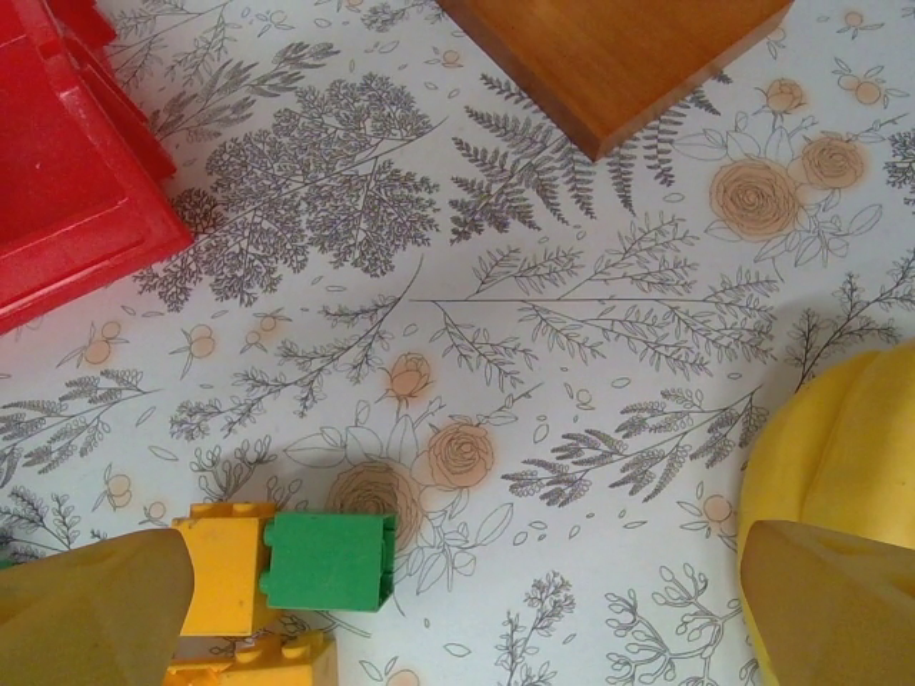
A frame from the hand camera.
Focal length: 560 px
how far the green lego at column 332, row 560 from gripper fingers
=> It's 114 mm.
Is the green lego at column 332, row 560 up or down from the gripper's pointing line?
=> In the end effector's frame, the vertical direction toward the green lego at column 332, row 560 is down.
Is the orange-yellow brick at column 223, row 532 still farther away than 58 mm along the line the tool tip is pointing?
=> yes
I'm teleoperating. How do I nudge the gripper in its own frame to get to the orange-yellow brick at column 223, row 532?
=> The TCP reaches the orange-yellow brick at column 223, row 532 after a tool-frame translation of 84 mm to the left, 71 mm down and 79 mm forward.
